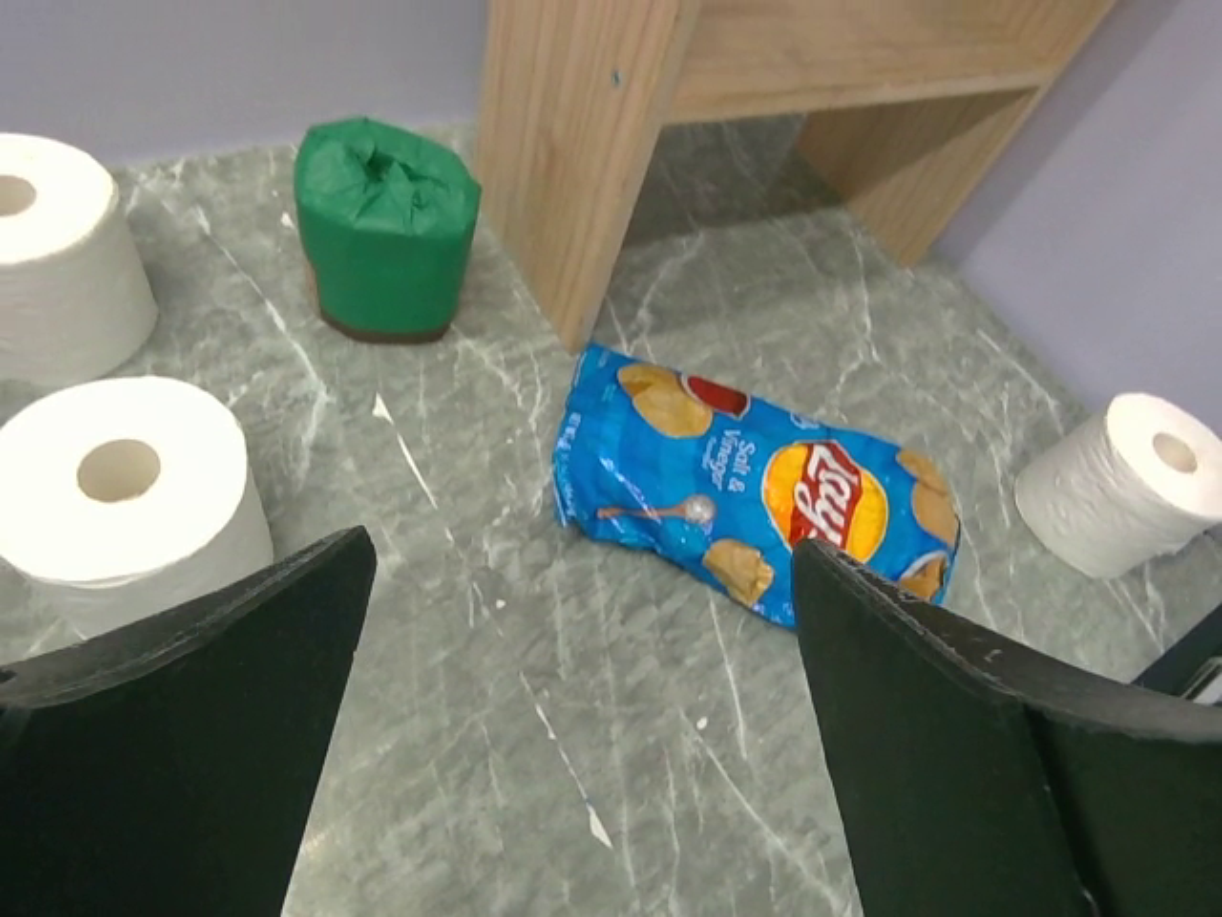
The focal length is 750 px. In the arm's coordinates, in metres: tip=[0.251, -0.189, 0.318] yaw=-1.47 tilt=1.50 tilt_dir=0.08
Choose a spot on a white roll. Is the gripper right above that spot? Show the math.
White roll: at (79, 310)
Spot straight below the gripper: (452, 820)
Gap right in the picture ≈ -0.257 m
Gap up in the picture ≈ 0.249 m
Picture right, in the arm's axes = (cos(yaw), sin(yaw)) = (cos(-1.47), sin(-1.47)) = (0.101, -0.995)
Picture up, in the arm's axes = (-sin(yaw), cos(yaw)) = (0.995, 0.101)
Move = gap right × picture right + gap up × picture up = -0.257 × (0.101, -0.995) + 0.249 × (0.995, 0.101) = (0.222, 0.281) m
Target = tip + move = (0.251, -0.189) + (0.222, 0.281) = (0.473, 0.092) m
Length of the move = √(0.222² + 0.281²) = 0.358 m
Lined up (within 0.02 m)? 0.358 ≥ 0.02, so no
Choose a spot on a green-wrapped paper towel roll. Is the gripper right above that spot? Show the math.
Green-wrapped paper towel roll: at (388, 201)
Spot straight below the gripper: (452, 820)
Gap right in the picture ≈ -0.093 m
Gap up in the picture ≈ 0.323 m
Picture right, in the arm's axes = (cos(yaw), sin(yaw)) = (cos(-1.47), sin(-1.47)) = (0.101, -0.995)
Picture up, in the arm's axes = (-sin(yaw), cos(yaw)) = (0.995, 0.101)
Move = gap right × picture right + gap up × picture up = -0.093 × (0.101, -0.995) + 0.323 × (0.995, 0.101) = (0.312, 0.125) m
Target = tip + move = (0.251, -0.189) + (0.312, 0.125) = (0.563, -0.064) m
Length of the move = √(0.312² + 0.125²) = 0.336 m
Lined up (within 0.02 m)? 0.336 ≥ 0.02, so no
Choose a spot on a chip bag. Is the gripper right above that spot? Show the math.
Chip bag: at (676, 467)
Spot straight below the gripper: (452, 820)
Gap right in the picture ≈ 0.115 m
Gap up in the picture ≈ 0.214 m
Picture right, in the arm's axes = (cos(yaw), sin(yaw)) = (cos(-1.47), sin(-1.47)) = (0.101, -0.995)
Picture up, in the arm's axes = (-sin(yaw), cos(yaw)) = (0.995, 0.101)
Move = gap right × picture right + gap up × picture up = 0.115 × (0.101, -0.995) + 0.214 × (0.995, 0.101) = (0.225, -0.093) m
Target = tip + move = (0.251, -0.189) + (0.225, -0.093) = (0.476, -0.282) m
Length of the move = √(0.225² + (-0.093)²) = 0.243 m
Lined up (within 0.02 m)? 0.243 ≥ 0.02, so no
